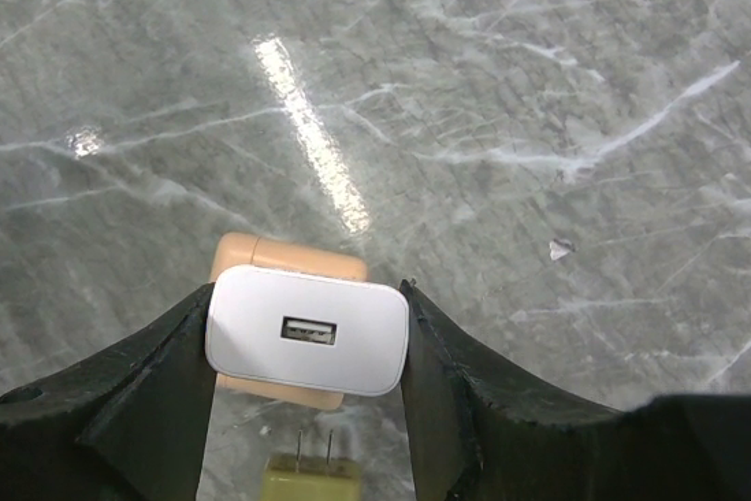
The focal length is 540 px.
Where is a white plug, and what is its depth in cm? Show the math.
Location: (282, 326)
Edge pixels: (299, 386), (315, 275)
Size in the image = √((315 − 299)² + (386 − 275)²) = 112 px
Real size ≈ 2.5 cm
Distance = focal length × real size ÷ size in the image = 540 × 2.5 ÷ 112 = 12.1 cm
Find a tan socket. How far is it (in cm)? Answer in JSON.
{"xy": [237, 248], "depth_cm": 19.8}
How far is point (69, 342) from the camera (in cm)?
25.2
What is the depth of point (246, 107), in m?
0.26
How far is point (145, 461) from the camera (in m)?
0.09
